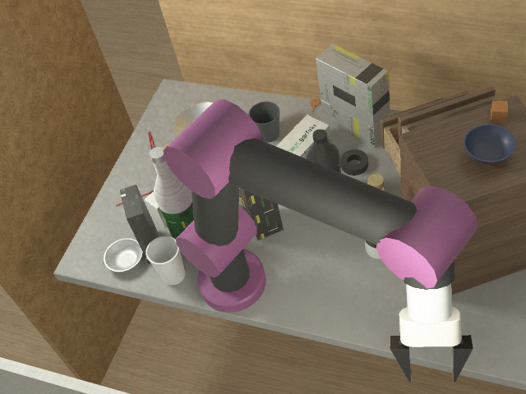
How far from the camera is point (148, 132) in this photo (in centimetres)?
194.1

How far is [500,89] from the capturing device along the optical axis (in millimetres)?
1848

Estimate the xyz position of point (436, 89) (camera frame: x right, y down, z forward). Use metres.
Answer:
(0.437, -0.272, 1.913)

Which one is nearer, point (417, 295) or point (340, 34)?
point (417, 295)

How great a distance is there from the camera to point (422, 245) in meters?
1.119

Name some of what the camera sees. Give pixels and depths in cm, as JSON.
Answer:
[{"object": "box", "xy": [138, 217], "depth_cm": 156.5}, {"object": "cube", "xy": [499, 111], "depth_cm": 137.1}]

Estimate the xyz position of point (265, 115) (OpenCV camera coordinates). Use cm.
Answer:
(0.5, -20.0, 186.5)

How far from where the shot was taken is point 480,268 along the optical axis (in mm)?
1485

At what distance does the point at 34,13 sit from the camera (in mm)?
1772

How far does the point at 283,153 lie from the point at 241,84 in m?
0.998

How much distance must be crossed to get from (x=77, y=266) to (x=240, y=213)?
1.556 ft

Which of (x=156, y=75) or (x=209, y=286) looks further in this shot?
(x=156, y=75)

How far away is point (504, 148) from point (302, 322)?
52.6cm

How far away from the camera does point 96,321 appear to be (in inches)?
90.49

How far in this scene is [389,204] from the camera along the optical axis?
115.6 cm

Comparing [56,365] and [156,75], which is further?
[156,75]

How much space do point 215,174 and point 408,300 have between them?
0.370 m

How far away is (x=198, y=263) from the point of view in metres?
1.486
